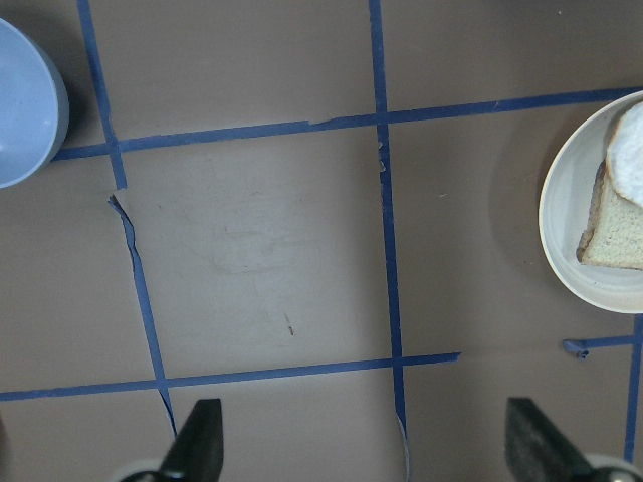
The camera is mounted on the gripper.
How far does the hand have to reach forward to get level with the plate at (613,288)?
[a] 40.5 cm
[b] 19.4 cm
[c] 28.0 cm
[c] 28.0 cm
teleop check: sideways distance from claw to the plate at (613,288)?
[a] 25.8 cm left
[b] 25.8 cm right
[b] 25.8 cm right
